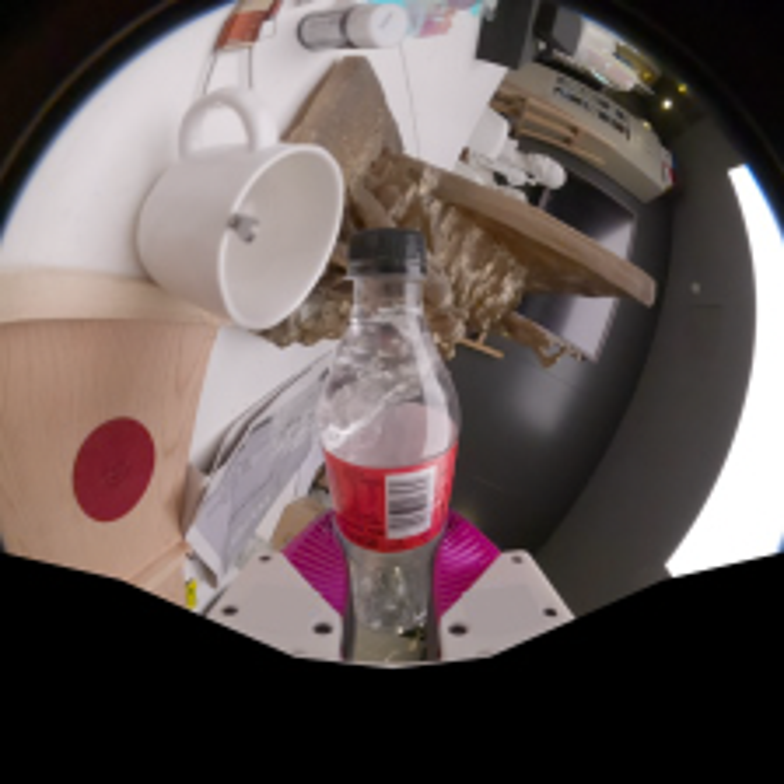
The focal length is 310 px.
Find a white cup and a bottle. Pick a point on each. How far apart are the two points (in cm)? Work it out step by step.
White cup: at (222, 204), depth ≈ 7.5 cm
Bottle: at (386, 414), depth ≈ 8.6 cm
Offset in the image plane ≈ 8.8 cm
Depth offset = 8.6 - 7.5 = 1.1 cm
Straight-line distance = √(offset in the image plane² + depth offset²) = √(8.8² + 1.1²) = 8.9 cm
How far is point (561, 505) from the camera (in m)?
2.343
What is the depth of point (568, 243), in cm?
25.0
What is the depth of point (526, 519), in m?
2.399
